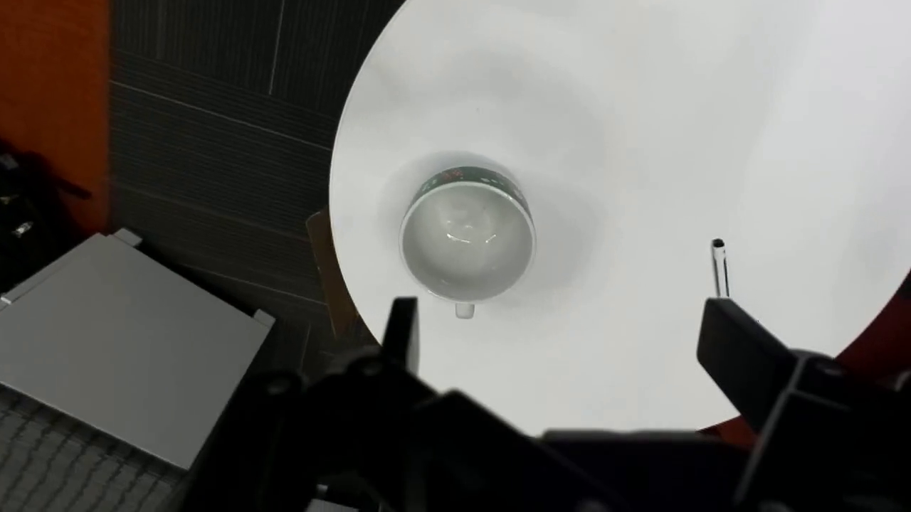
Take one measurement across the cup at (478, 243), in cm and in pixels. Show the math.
Real size ~ 12.2 cm
Opposite edges: (417, 190), (519, 279)
Size in the image = sqrt((519 - 417)**2 + (279 - 190)**2) = 135 px
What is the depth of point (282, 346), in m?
1.461
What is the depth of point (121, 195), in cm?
127.9
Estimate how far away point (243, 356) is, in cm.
125.0
